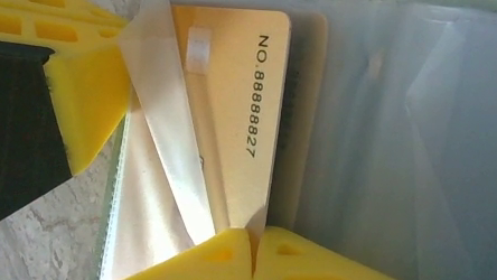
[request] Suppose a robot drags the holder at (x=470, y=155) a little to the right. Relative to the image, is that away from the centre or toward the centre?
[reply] away from the centre
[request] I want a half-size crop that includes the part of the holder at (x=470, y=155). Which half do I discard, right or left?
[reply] left
